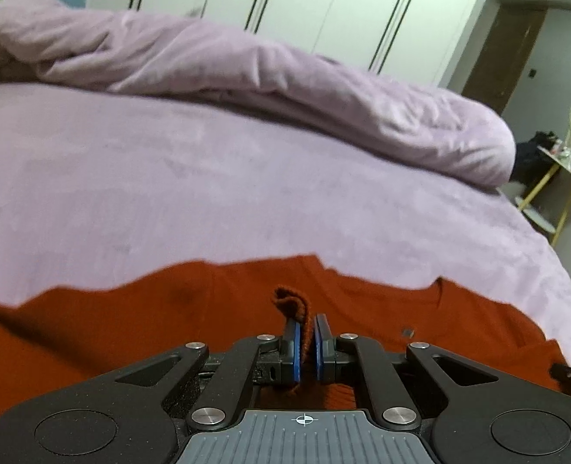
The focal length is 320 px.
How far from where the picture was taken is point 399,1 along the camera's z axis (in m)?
1.516

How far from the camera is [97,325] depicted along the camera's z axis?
0.614 feet

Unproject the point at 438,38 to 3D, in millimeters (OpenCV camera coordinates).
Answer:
(949, -1242, 1625)

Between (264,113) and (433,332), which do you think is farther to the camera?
(264,113)

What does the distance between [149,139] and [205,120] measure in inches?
5.77

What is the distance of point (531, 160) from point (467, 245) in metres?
2.015

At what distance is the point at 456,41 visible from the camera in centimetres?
161.3

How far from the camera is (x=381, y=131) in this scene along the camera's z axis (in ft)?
2.185

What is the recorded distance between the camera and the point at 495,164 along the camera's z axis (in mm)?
724

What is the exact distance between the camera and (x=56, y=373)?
6.20 inches

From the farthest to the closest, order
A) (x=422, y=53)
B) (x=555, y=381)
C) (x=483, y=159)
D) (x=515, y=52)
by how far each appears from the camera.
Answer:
(x=515, y=52) > (x=422, y=53) > (x=483, y=159) > (x=555, y=381)

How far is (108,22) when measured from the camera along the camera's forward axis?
56.4 centimetres

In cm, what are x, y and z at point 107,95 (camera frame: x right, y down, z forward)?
(-38.1, -29.1, 57.1)

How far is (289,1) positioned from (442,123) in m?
1.414

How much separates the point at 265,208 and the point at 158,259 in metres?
0.152

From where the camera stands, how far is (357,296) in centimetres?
29.9

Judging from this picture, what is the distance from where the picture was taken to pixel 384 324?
0.900 feet

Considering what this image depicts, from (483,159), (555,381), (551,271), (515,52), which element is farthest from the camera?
(515,52)

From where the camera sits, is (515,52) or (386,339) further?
(515,52)

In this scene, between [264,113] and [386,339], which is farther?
[264,113]

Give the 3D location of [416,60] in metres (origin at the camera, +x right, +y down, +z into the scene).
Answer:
(0.808, -1.098, 1.732)

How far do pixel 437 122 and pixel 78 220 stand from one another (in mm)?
810

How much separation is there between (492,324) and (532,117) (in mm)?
2805
